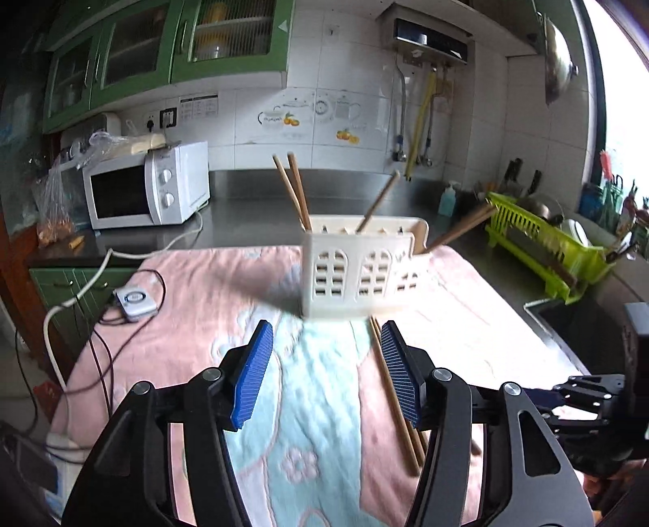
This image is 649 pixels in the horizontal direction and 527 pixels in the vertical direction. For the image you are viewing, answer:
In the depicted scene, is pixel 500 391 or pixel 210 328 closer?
pixel 500 391

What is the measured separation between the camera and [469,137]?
2.876 feet

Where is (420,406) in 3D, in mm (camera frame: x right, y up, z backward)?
(29, -46, -66)

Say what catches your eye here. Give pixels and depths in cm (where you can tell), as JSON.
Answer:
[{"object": "white microwave", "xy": [146, 191], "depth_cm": 59.0}, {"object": "pink cloth", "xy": [195, 292], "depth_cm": 39.9}, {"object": "green dish rack", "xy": [544, 247]}]

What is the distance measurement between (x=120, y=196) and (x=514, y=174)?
5.159 feet

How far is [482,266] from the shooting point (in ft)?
1.97

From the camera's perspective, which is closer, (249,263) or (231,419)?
(231,419)

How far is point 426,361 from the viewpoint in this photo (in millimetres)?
83

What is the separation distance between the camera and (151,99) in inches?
25.95

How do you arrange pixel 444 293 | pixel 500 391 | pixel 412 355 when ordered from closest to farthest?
pixel 500 391, pixel 412 355, pixel 444 293

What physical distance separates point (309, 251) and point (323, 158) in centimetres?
81.6

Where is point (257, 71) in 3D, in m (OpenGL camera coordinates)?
(-0.203, 0.553, -0.551)

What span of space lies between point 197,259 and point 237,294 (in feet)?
0.56

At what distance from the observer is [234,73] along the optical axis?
540 mm

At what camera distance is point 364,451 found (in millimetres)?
198

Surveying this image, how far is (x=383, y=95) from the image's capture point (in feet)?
2.94

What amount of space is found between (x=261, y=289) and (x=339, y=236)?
0.642ft

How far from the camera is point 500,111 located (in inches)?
31.81
